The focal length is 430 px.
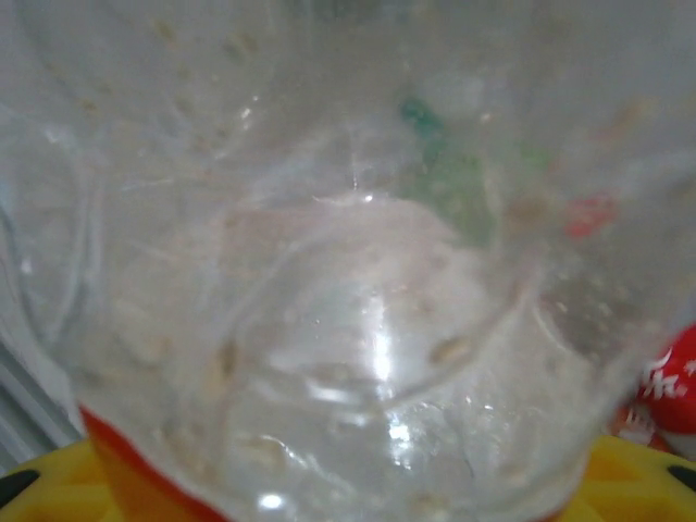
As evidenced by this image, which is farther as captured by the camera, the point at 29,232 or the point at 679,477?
the point at 29,232

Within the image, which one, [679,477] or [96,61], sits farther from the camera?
[96,61]

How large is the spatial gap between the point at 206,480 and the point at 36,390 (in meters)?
0.279

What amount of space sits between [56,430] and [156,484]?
0.865 ft

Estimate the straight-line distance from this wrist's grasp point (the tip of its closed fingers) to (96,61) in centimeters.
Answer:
33.7

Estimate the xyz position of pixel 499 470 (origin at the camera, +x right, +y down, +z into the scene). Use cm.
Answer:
(2.4, 3.1, 6.4)

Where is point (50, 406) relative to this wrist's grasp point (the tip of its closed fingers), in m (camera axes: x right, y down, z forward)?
(-0.188, 0.057, 0.177)

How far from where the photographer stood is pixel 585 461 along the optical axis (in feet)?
0.215

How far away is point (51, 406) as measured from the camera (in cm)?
27.0

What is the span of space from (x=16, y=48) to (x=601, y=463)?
1.387 ft

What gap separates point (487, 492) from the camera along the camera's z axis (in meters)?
0.067

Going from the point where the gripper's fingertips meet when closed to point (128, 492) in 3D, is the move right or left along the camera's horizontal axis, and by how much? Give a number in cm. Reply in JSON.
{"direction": "left", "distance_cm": 3.1}

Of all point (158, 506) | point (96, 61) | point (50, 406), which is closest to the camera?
point (158, 506)

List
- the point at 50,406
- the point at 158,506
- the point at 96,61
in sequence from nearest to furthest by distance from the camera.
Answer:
the point at 158,506
the point at 50,406
the point at 96,61

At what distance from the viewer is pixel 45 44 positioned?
313 mm

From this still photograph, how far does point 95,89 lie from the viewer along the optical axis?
308 mm

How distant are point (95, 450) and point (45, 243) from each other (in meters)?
0.265

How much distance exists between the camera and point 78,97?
12.12 inches

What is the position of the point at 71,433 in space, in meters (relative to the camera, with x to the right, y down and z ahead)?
(-0.170, 0.107, 0.265)

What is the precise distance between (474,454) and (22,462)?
308 millimetres

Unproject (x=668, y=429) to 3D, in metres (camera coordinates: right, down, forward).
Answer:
(0.156, 0.080, 0.202)

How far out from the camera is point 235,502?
74 mm

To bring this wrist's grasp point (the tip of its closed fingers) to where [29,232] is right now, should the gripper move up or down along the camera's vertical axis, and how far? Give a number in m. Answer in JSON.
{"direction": "up", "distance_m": 0.055}

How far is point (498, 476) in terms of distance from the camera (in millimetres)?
63

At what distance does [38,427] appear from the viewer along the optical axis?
0.269 m

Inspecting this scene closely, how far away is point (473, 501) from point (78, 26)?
39.0 cm

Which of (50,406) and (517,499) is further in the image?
(50,406)
